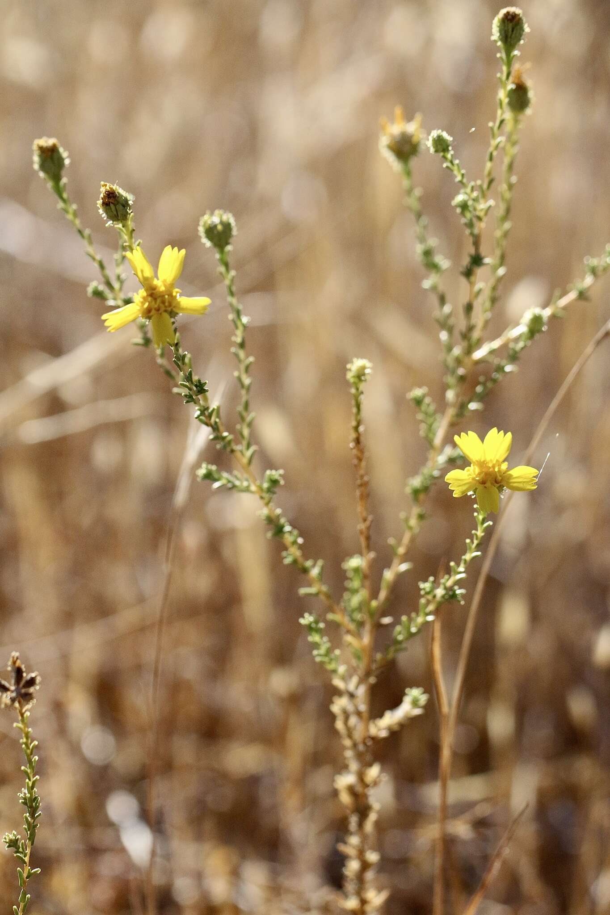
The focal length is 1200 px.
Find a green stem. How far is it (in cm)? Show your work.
Pixel: (240, 358)
Edges: (225, 248), (250, 462)
Apparent span = √((250 - 225)² + (462 - 248)²) = 215 px
Real span ≈ 2.9 cm
Distance from the camera = focal length × real span / apparent span = 1200 × 2.9 / 215 = 16.2 cm
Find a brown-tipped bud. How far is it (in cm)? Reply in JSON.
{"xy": [401, 137], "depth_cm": 17.9}
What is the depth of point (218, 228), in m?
0.16
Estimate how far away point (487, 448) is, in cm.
14.5
